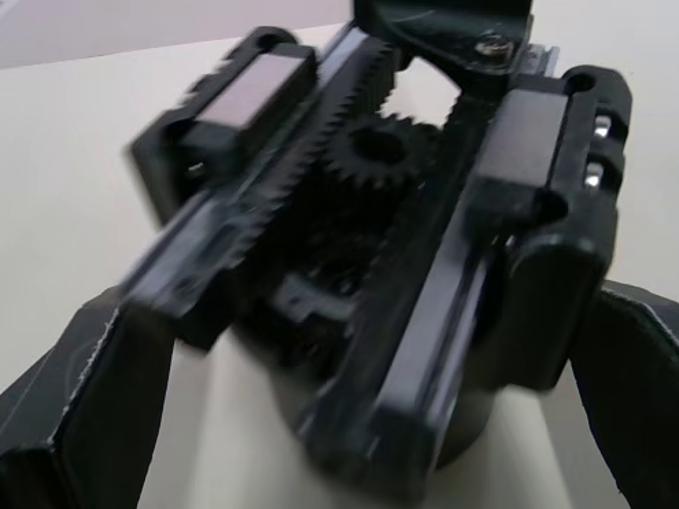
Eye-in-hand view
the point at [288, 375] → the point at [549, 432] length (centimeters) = 6
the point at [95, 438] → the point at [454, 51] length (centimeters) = 7
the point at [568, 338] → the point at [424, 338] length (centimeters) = 2
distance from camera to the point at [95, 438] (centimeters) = 7
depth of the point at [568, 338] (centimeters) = 7
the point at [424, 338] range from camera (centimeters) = 6
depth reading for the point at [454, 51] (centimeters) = 8
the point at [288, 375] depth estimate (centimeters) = 7
